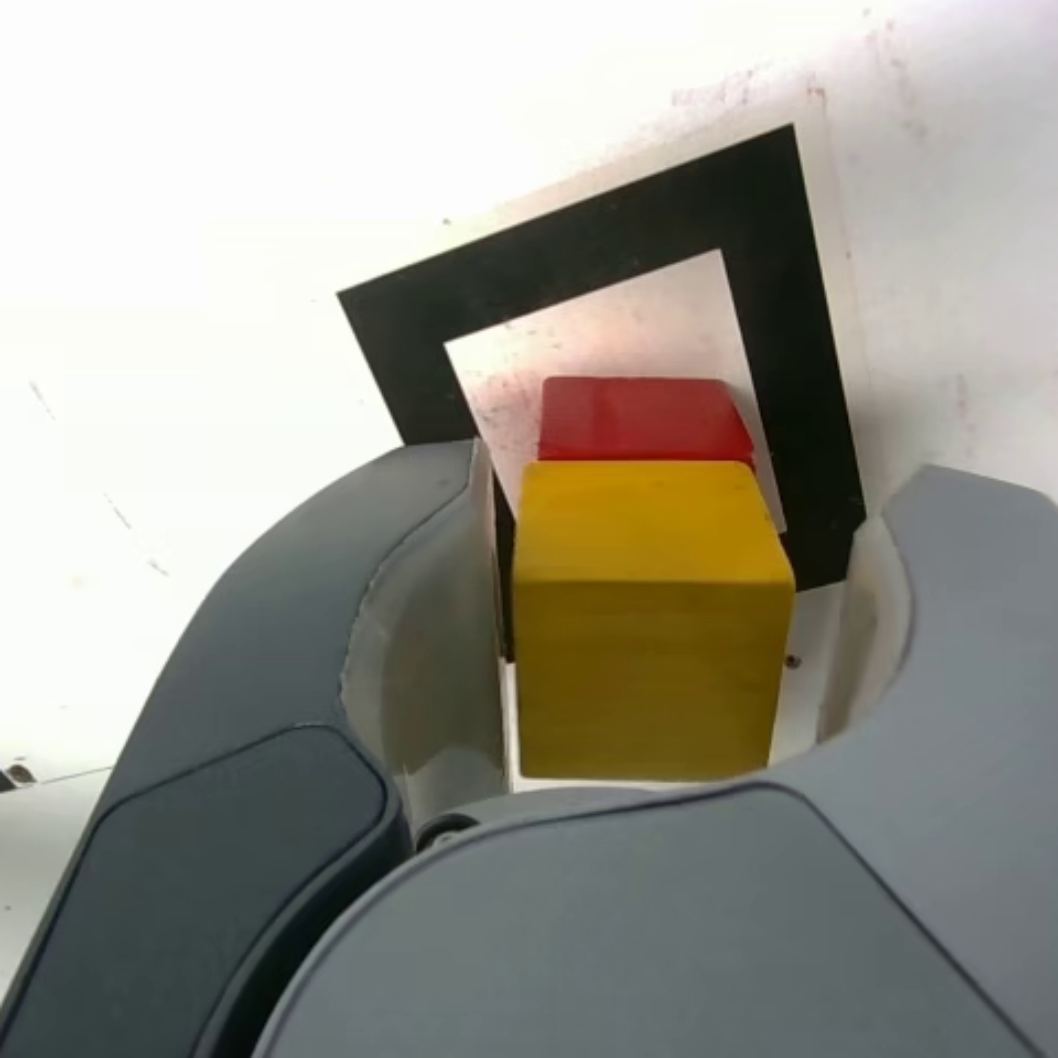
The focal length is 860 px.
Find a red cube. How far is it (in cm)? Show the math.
Position in the image: (642, 422)
Endpoints: (540, 414), (745, 427)
Size in pixels = √((745 - 540)² + (427 - 414)²) = 205 px
Physical size ≈ 4.0 cm
Depth = focal length × physical size / size in pixels = 860 × 4.0 / 205 = 16.8 cm
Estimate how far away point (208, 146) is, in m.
0.173
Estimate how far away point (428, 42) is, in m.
0.161
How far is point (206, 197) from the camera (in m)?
0.179
